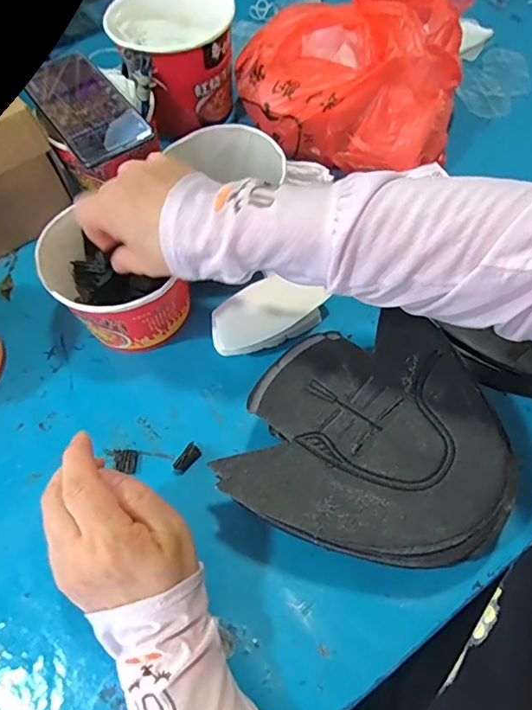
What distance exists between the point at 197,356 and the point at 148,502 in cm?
17.4

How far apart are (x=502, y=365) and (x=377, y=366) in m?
0.126

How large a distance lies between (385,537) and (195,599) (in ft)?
0.404

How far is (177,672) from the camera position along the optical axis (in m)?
0.267

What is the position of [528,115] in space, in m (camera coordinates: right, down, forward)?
(0.302, -0.275, 0.572)

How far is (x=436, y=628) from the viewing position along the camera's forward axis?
0.319 meters

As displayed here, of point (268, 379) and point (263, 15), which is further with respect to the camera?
point (263, 15)

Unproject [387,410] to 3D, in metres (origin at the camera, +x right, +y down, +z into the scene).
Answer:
(0.086, 0.039, 0.340)

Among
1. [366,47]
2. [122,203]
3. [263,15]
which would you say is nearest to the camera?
[122,203]

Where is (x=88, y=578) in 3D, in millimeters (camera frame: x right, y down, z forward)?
(-98, 124, 269)

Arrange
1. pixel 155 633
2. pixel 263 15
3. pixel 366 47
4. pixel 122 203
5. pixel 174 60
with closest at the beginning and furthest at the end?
pixel 155 633
pixel 122 203
pixel 366 47
pixel 174 60
pixel 263 15

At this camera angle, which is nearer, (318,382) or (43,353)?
(318,382)

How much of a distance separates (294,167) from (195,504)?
33.7 cm

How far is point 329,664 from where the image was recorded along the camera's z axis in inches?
12.26

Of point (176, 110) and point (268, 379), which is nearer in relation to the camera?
point (268, 379)

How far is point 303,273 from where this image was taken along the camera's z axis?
32.1 centimetres

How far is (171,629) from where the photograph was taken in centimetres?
27.7

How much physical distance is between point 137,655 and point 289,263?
0.250 m

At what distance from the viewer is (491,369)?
1.349ft

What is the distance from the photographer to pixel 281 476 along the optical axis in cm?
32.0

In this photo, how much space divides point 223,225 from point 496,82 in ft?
1.609

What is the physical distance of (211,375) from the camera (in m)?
0.431

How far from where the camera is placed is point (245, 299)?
441mm
